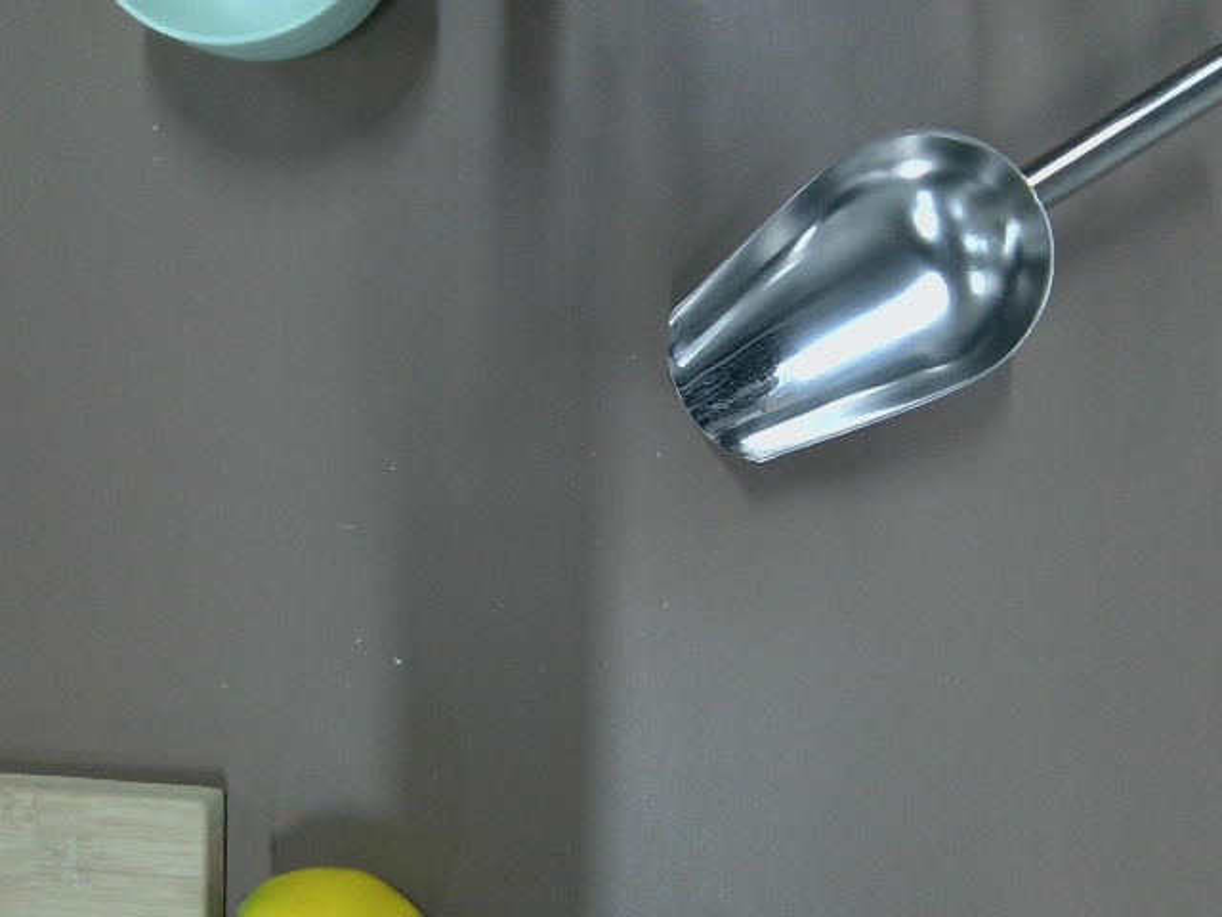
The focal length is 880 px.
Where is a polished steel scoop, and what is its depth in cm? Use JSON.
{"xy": [871, 297], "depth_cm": 33.8}
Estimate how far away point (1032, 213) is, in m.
0.321
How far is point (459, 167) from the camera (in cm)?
38.3
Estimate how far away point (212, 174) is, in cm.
39.4
